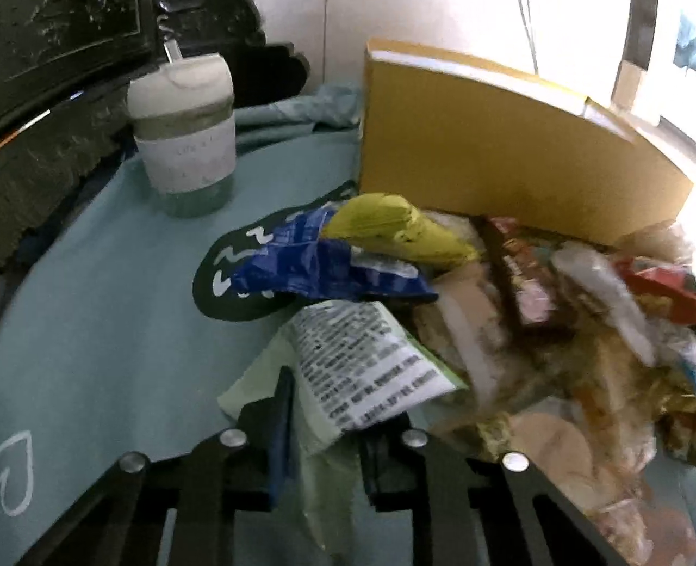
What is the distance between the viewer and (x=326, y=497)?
91mm

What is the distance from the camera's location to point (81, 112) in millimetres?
195

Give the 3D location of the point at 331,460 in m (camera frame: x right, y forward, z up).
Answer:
(-0.004, 0.091, -0.053)

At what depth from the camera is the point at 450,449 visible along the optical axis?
0.239 ft

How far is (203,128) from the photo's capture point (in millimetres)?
199

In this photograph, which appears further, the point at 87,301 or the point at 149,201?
the point at 149,201

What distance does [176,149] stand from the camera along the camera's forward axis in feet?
0.65

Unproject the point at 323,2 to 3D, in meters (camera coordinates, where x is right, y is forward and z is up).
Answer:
(-0.022, 0.326, 0.369)

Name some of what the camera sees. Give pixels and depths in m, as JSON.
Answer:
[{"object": "pale green packet", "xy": [349, 374], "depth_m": 0.094}]

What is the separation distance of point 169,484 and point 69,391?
0.422 ft

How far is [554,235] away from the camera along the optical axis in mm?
246

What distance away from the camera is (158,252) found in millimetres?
213

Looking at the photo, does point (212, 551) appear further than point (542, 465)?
No

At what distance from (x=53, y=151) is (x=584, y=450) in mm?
373

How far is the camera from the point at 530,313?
0.479 ft

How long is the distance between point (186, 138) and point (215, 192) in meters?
0.06

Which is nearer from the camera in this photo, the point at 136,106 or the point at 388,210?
the point at 388,210

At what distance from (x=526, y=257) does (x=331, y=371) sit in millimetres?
145
